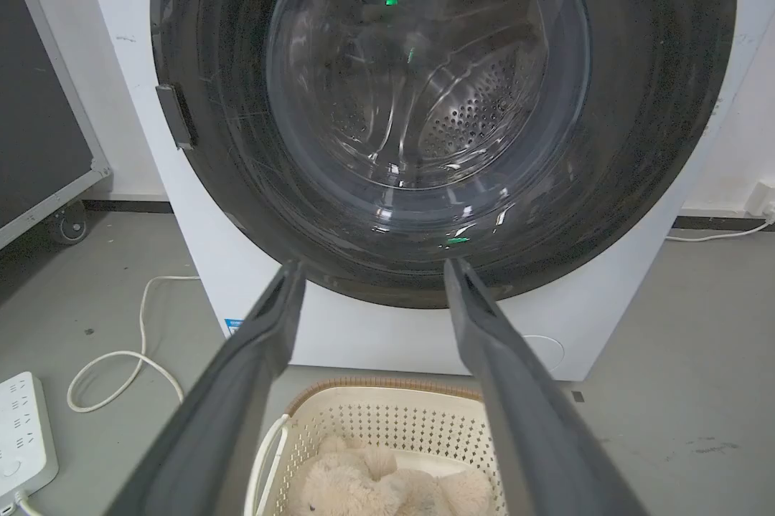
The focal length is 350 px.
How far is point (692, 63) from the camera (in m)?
0.266
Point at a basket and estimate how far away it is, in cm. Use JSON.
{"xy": [417, 418], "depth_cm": 47.3}
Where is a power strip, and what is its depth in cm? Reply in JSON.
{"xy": [16, 452], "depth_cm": 49.8}
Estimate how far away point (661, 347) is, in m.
0.669
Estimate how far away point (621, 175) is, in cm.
32.6
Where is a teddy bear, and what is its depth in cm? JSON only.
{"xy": [341, 491], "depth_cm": 36.8}
